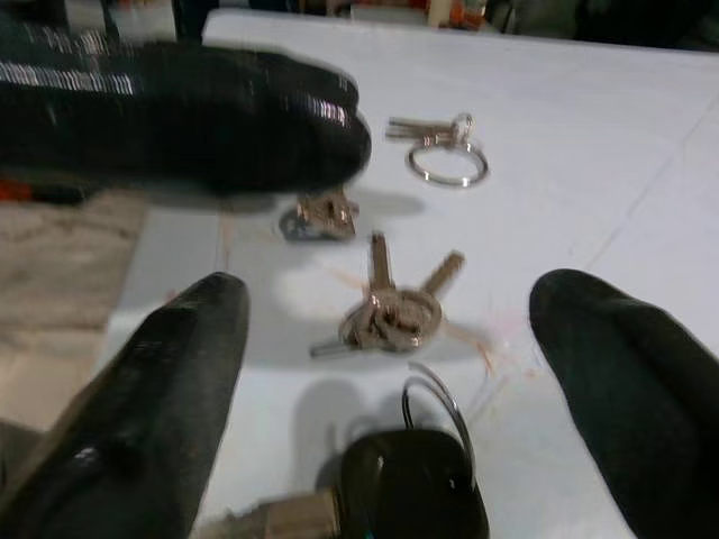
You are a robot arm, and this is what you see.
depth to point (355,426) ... 129 mm
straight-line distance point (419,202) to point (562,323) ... 119 mm
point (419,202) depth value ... 202 mm
